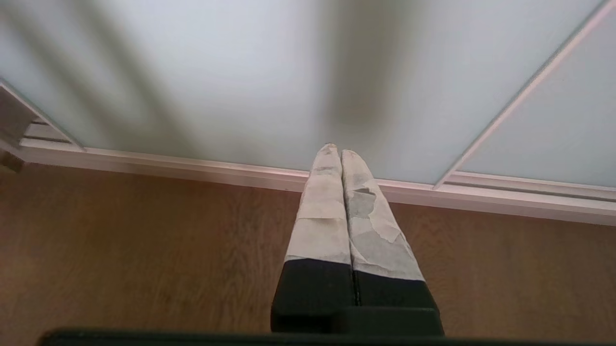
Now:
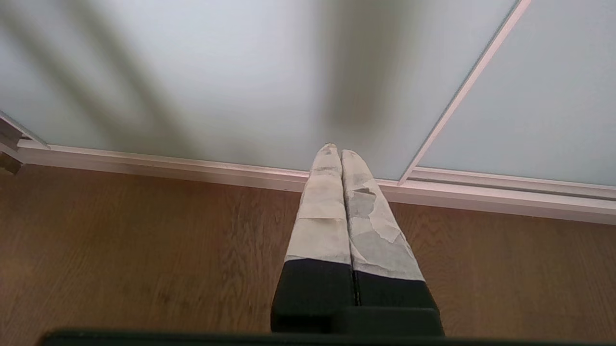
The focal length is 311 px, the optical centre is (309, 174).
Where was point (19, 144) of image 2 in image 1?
[22, 143]
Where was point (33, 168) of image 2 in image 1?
[36, 168]
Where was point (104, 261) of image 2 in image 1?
[105, 260]
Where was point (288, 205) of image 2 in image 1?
[288, 205]
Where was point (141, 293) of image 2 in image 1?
[142, 292]
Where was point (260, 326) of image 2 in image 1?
[260, 326]
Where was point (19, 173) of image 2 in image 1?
[22, 172]
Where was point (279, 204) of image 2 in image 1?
[280, 204]
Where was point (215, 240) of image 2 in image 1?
[216, 239]
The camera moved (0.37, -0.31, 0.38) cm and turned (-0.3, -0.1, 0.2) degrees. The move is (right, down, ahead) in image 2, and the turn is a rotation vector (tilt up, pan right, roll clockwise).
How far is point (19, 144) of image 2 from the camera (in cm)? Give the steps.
In image 1: (22, 143)
Lens distortion: small
Corrected for the turn = (22, 143) rotated by (0.3, 0.1, -0.2) degrees = (23, 142)
Shift in x = 23 − 19 = 4 px, too small to triangulate
Depth by eye ≈ 70.9 cm
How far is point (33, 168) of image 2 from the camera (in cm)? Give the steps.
In image 1: (36, 168)
Lens distortion: small
Corrected for the turn = (36, 168) rotated by (0.3, 0.1, -0.2) degrees = (37, 167)
Shift in x = 37 − 33 = 4 px, too small to triangulate
Depth by eye ≈ 75.2 cm
